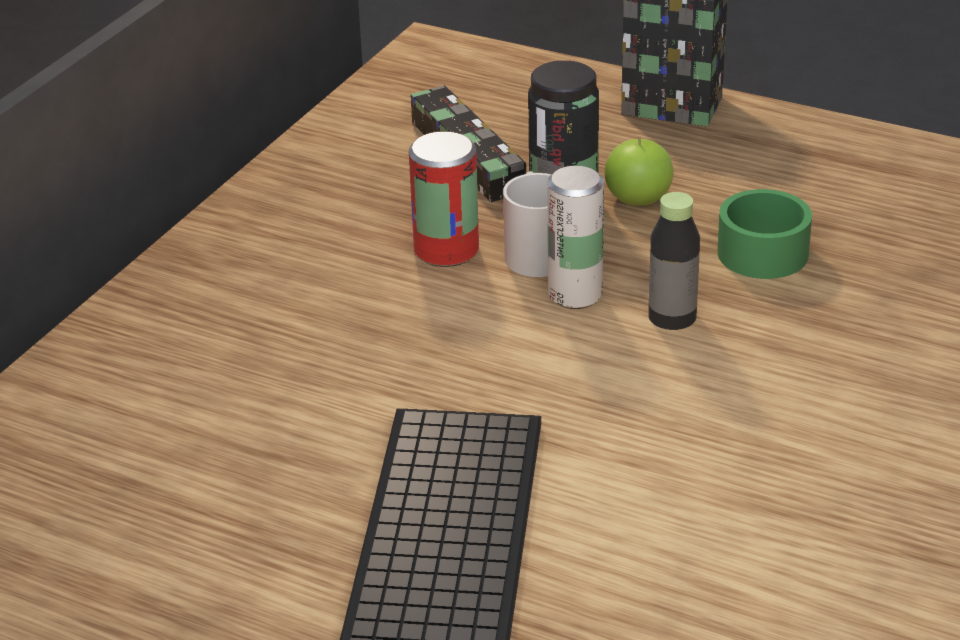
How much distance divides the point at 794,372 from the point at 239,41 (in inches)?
31.16

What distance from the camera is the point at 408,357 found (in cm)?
182.6

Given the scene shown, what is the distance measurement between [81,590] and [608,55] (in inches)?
92.08

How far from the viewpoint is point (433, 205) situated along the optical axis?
1906mm

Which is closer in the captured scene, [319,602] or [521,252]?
[319,602]

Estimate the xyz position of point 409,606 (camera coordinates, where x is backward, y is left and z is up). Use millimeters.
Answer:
(-1531, 55, -225)

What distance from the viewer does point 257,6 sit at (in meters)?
2.23

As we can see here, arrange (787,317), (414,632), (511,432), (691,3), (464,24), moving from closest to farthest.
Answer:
(414,632), (511,432), (787,317), (691,3), (464,24)

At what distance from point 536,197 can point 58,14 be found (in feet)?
7.32

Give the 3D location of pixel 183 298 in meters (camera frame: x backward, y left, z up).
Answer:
(-1.916, 0.292, 0.021)

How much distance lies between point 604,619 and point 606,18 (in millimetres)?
2471

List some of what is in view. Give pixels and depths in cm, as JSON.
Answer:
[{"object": "bottle", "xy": [674, 264], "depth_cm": 180.9}, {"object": "box", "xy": [464, 121], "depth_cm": 211.5}]

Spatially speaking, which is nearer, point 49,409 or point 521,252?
point 49,409

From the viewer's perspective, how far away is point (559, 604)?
1.55 meters

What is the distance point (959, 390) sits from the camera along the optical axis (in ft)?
5.79

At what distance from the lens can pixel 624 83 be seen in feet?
7.12

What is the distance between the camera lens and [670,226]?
1.80m

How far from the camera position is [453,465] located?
1.67 metres
